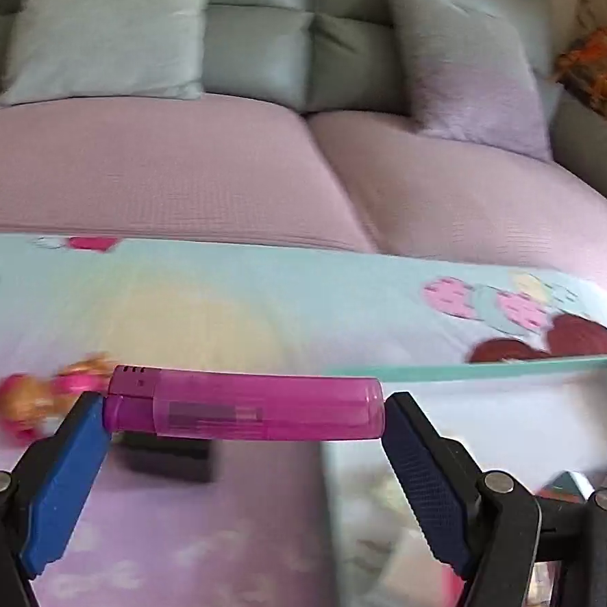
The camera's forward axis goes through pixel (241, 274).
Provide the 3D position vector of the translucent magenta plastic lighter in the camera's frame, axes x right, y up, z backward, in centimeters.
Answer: -2.2, -3.0, -10.7
